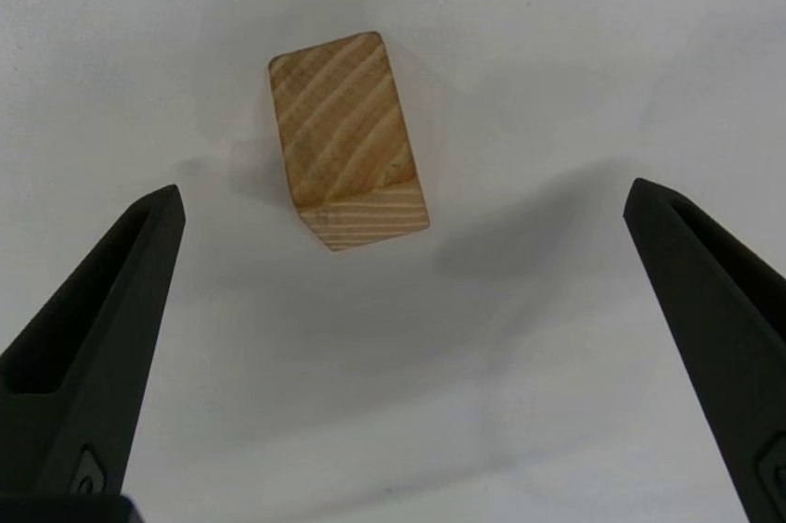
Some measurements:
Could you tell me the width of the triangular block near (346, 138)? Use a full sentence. The physical width of the triangular block near (346, 138) comes out to 1.0 in.
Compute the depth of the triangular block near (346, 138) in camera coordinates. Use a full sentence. In camera coordinates, the triangular block near (346, 138) has a depth of 4.6 in.
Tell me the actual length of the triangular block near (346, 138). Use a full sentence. The span of the triangular block near (346, 138) along its longest direction is 1.8 in.
